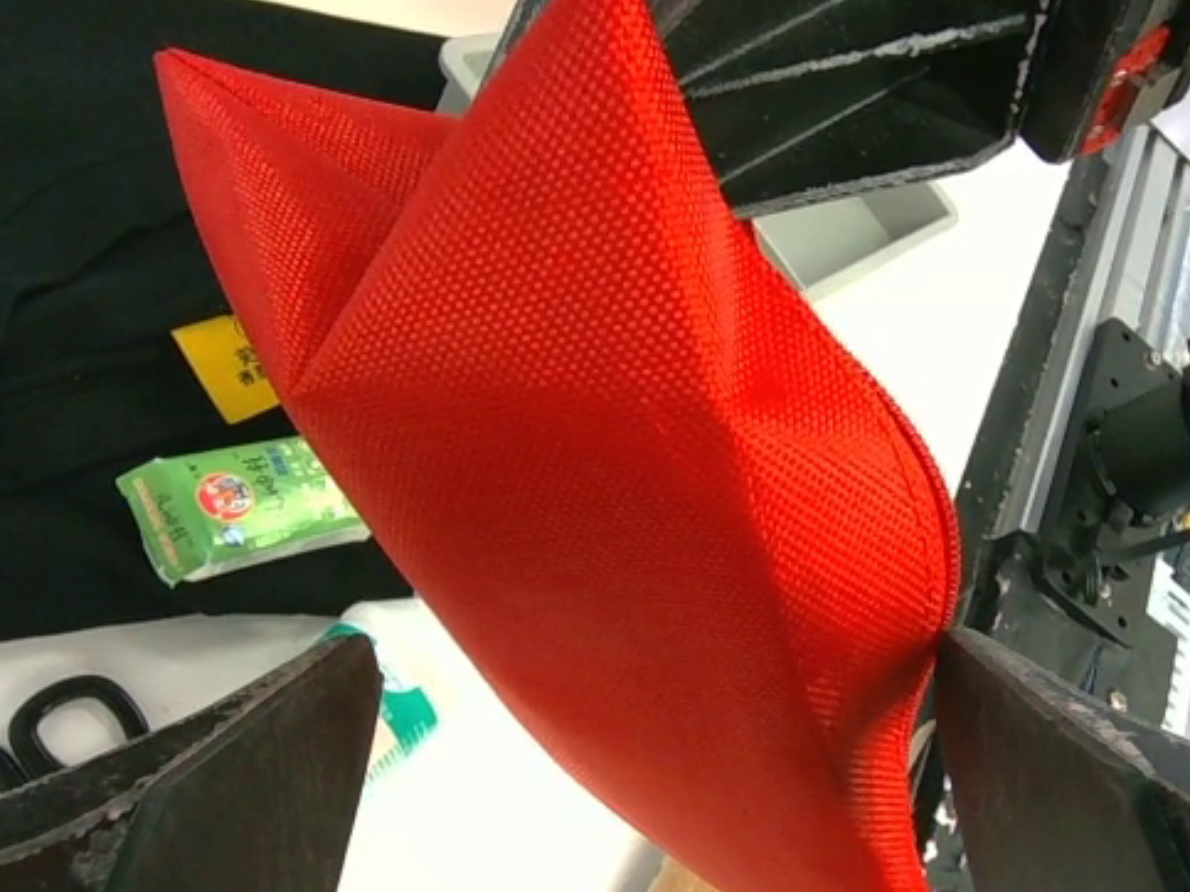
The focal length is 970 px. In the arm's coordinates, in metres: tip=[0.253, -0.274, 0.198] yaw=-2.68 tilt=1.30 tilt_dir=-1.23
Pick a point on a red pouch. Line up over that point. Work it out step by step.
Red pouch: at (659, 503)
Where the gripper would land: (650, 649)
Gap right in the image ≈ -0.014 m
Gap up in the image ≈ 0.007 m
Image right, in the arm's axes = (cos(yaw), sin(yaw)) = (cos(-2.68), sin(-2.68)) = (-0.895, -0.445)
Image up, in the arm's axes = (-sin(yaw), cos(yaw)) = (0.445, -0.895)
Move = gap right × image right + gap up × image up = -0.014 × (-0.895, -0.445) + 0.007 × (0.445, -0.895) = (0.016, 0.000) m
Goal = tip + move = (0.253, -0.274) + (0.016, 0.000) = (0.269, -0.274) m
Length of the move = √(0.016² + 0.000²) = 0.016 m
Lined up already (within 0.02 m)? 0.016 < 0.02, so yes
